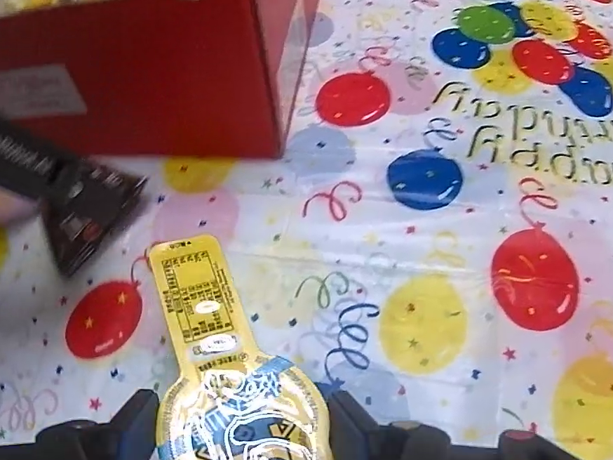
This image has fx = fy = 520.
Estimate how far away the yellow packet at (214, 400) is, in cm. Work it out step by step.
True size ≈ 4.1 cm
Endpoints: (158, 412), (310, 380)
Size in pixels = √((310 - 158)² + (412 - 380)²) = 155 px
Depth = focal length · true size / size in pixels = 520 · 4.1 / 155 = 13.8 cm
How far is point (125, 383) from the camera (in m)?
0.22
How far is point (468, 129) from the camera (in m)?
0.26
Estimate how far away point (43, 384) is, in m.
0.23
